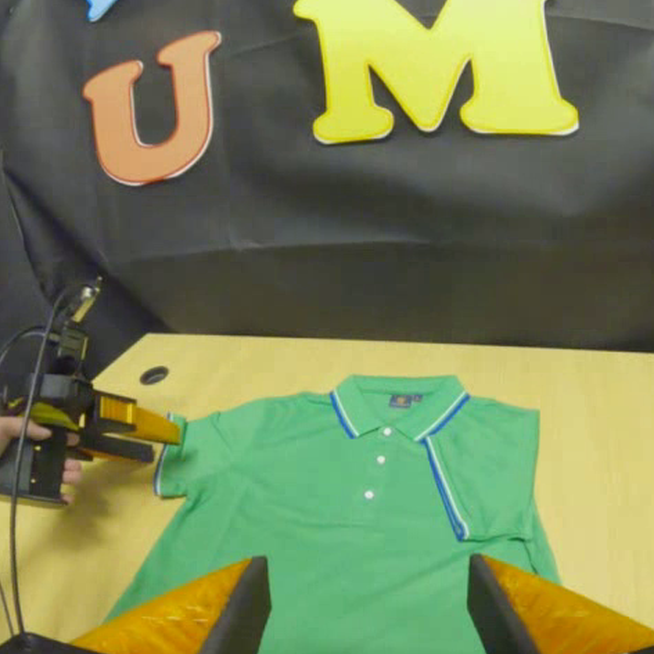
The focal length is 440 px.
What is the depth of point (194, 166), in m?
0.598
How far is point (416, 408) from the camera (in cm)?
55.7
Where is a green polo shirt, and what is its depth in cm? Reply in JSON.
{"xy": [359, 481], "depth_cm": 46.5}
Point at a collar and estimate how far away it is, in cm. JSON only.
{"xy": [366, 414], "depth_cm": 55.6}
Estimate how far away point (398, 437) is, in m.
0.520
